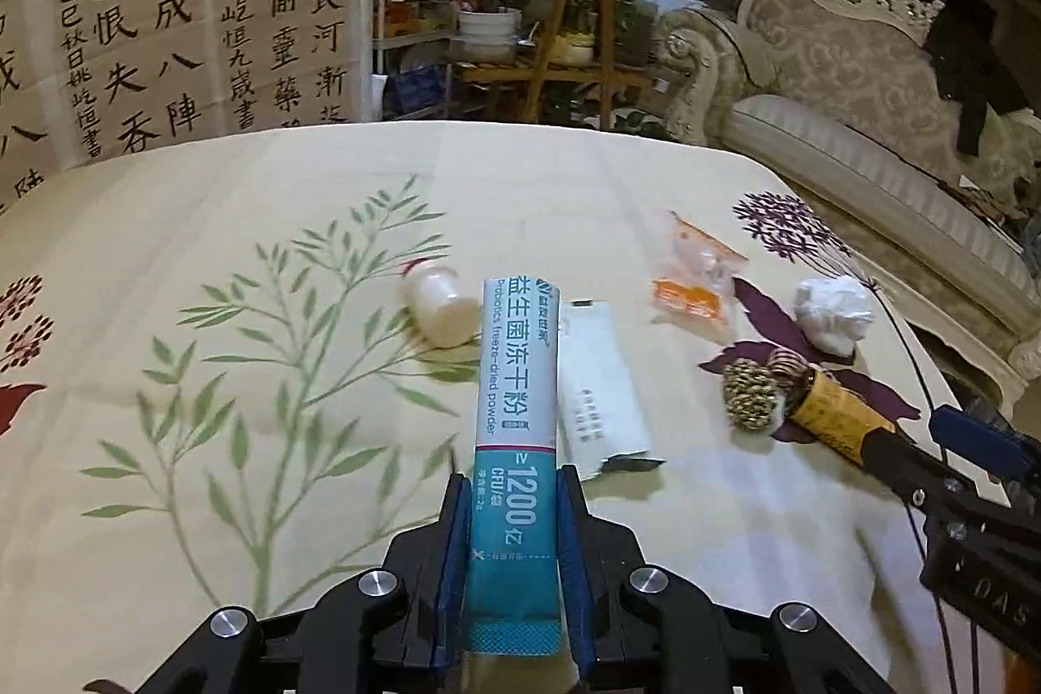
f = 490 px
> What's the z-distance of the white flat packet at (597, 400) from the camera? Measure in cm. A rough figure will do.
Somewhere near 18 cm.
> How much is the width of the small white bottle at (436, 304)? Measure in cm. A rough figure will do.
Looks like 2 cm.
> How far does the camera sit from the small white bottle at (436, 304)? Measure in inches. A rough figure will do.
Roughly 7 in from the viewpoint.
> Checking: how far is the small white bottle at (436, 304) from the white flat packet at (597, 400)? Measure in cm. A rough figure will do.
roughly 7 cm
